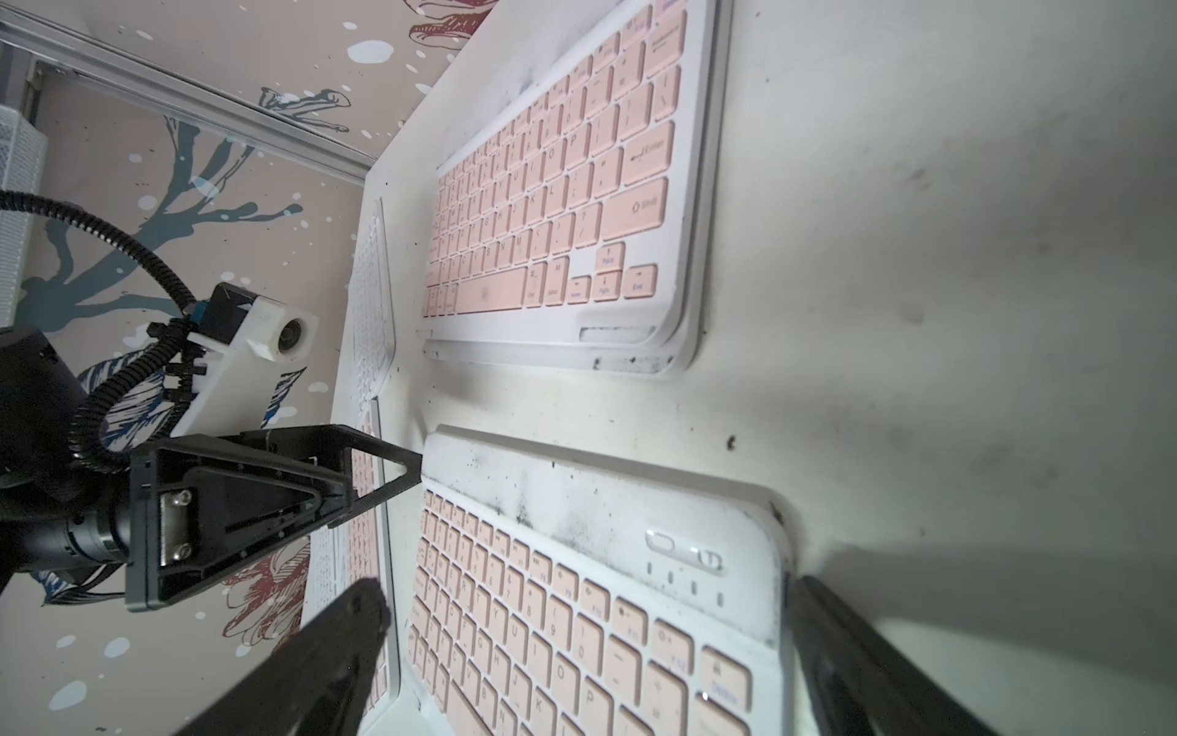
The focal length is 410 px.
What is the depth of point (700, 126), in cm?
12.8
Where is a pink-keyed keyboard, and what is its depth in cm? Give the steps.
Position in the image: (561, 243)
Edges: (557, 364), (579, 45)
Size in pixels = √((579 − 557)² + (364 − 45)²) = 320 px
Physical size ≈ 13.2 cm
Distance = focal length × physical size / size in pixels = 410 × 13.2 / 320 = 16.9 cm
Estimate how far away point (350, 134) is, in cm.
60.9
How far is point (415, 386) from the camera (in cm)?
33.6
